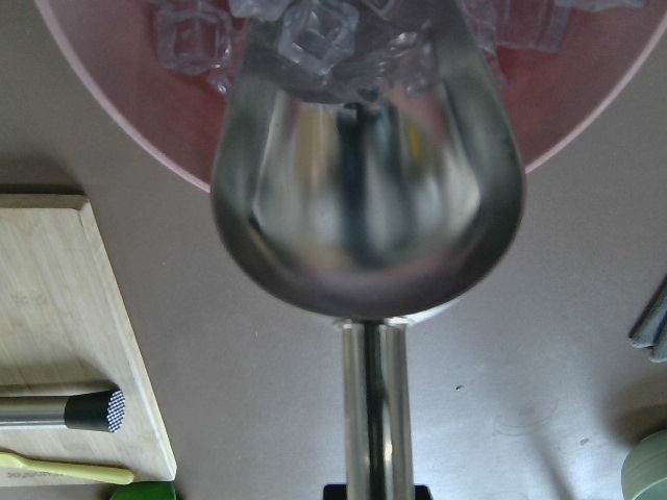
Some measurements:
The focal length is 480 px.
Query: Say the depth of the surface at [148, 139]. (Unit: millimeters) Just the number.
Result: 176
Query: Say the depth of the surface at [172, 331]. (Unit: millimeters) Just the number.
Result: 370
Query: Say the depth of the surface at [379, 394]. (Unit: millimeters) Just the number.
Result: 112
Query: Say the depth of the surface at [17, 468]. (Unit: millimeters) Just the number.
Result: 438
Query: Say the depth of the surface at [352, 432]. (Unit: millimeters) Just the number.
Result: 113
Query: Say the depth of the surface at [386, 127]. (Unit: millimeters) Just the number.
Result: 135
